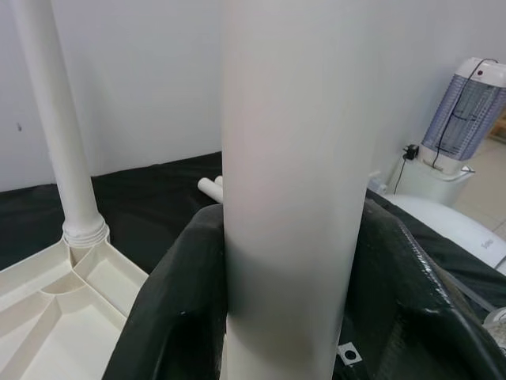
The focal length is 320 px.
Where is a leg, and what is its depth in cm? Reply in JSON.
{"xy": [288, 183], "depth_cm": 6.2}
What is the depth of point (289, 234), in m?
0.06
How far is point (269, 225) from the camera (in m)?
0.06
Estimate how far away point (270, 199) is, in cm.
6.3
